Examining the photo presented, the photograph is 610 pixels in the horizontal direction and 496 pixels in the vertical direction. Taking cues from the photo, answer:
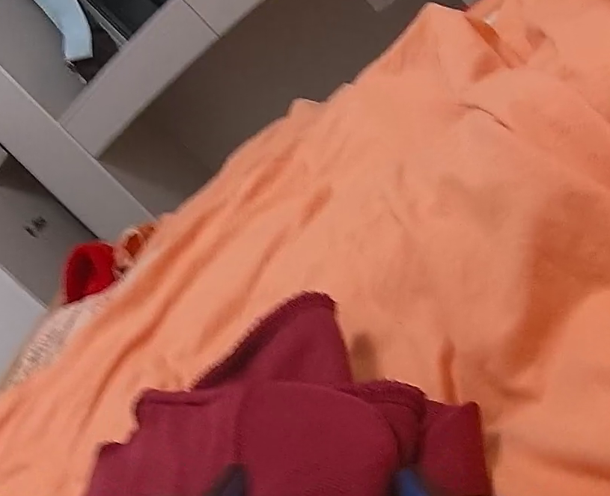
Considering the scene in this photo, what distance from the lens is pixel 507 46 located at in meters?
0.369

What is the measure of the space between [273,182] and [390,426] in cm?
44.4

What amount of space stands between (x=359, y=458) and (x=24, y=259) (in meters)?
2.361

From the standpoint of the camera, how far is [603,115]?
0.201 meters

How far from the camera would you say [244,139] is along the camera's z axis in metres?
2.419

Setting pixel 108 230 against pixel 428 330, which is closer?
pixel 428 330

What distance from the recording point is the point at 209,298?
0.442m

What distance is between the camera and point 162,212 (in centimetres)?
215.7

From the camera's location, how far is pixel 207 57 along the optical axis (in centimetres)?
223.4

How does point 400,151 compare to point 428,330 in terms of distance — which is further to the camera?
point 400,151

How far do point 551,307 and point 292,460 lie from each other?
0.111 metres

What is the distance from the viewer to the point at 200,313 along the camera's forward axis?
1.411ft

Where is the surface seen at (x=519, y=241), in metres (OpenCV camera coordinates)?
(0.081, -0.004, 0.201)

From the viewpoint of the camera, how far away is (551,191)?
0.638ft

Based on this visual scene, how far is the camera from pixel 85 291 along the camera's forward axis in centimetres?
143.7

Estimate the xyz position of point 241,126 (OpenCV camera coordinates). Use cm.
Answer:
(-27.7, -53.7, 239.2)

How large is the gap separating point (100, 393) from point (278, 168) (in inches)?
11.40

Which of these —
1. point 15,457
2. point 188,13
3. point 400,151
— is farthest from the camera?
point 188,13

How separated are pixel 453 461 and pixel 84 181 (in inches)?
84.36

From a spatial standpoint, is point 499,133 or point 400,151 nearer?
point 499,133

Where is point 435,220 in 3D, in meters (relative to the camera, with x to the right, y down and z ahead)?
(0.060, -0.014, 0.253)

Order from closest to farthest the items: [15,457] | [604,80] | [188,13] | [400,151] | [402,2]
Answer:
[604,80], [400,151], [15,457], [188,13], [402,2]

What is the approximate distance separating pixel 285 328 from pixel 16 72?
2100 mm
